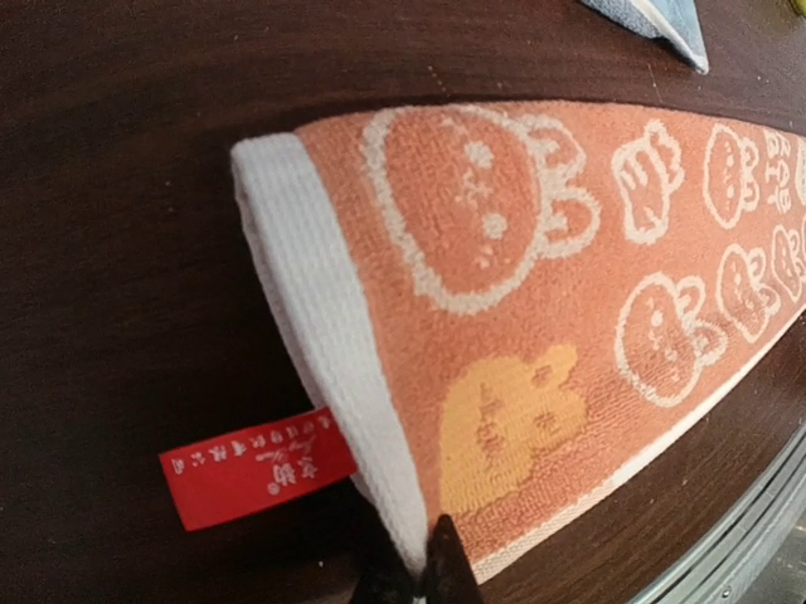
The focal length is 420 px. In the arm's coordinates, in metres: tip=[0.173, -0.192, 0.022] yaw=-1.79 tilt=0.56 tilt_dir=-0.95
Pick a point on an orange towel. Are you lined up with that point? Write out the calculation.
Orange towel: pixel (519, 290)
Where the gripper would land: (396, 507)
Error right in the image ≈ 0.031 m
Error up in the image ≈ 0.059 m
Image right, in the arm's axes = (cos(yaw), sin(yaw)) = (cos(-1.79), sin(-1.79)) = (-0.217, -0.976)
Image up, in the arm's axes = (-sin(yaw), cos(yaw)) = (0.976, -0.217)
Move = error right · image right + error up · image up = 0.031 · (-0.217, -0.976) + 0.059 · (0.976, -0.217) = (0.051, -0.043) m
Goal = tip + move = (0.173, -0.192) + (0.051, -0.043) = (0.224, -0.235) m
Length of the move = √(0.051² + (-0.043)²) = 0.067 m
Lined up (within 0.02 m)? 0.067 ≥ 0.02, so no
